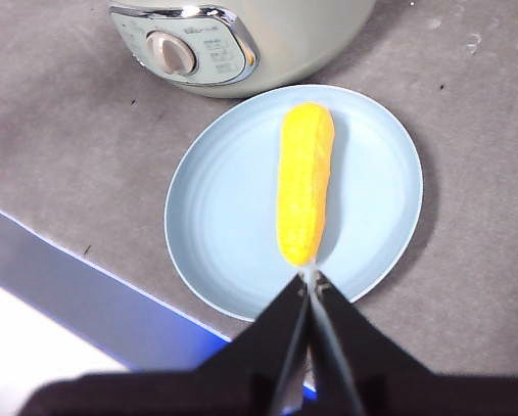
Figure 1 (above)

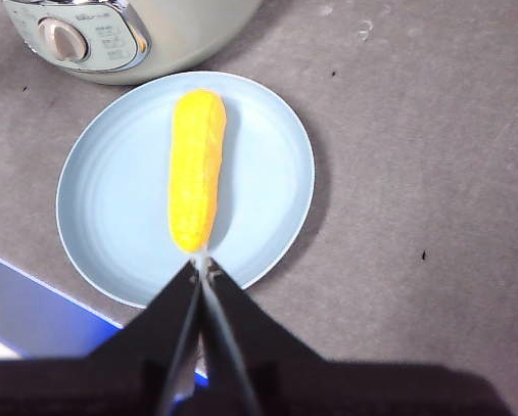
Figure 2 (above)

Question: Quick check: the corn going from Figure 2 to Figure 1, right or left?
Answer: right

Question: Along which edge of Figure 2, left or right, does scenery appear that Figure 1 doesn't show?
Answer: right

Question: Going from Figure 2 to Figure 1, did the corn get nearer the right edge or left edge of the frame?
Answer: right edge

